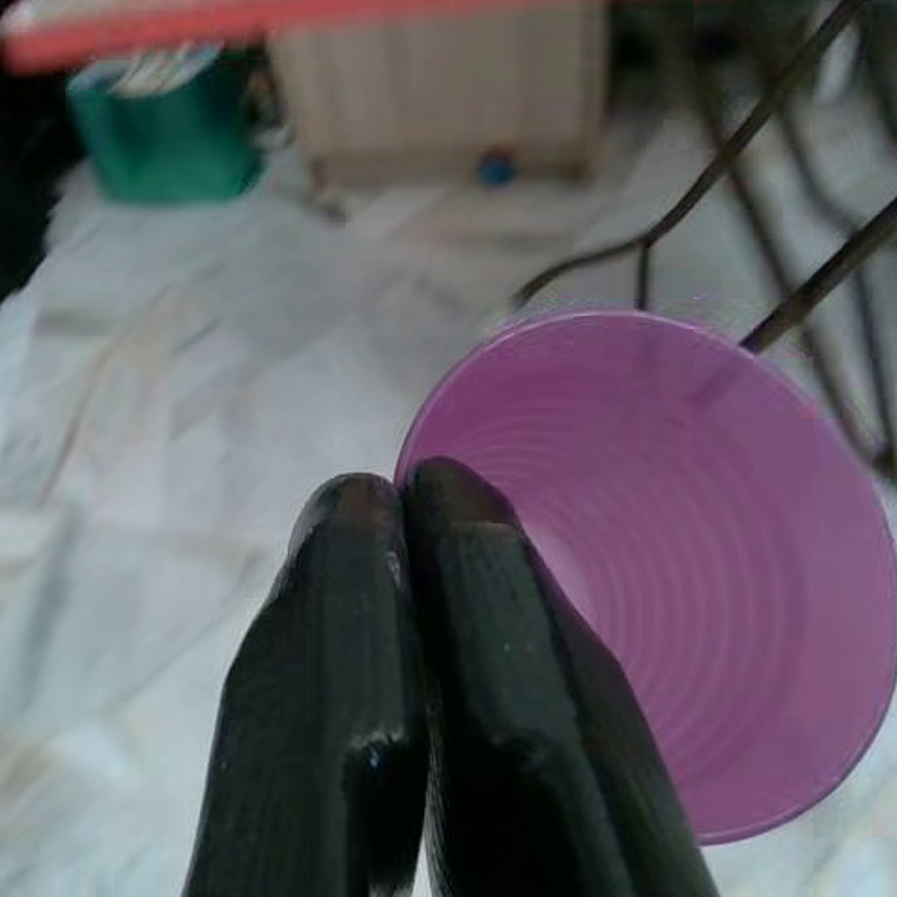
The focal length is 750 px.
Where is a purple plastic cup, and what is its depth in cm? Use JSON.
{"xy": [694, 503], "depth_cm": 14.0}
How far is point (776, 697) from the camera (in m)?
0.12
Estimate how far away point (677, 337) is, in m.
0.12
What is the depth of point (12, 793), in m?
0.91
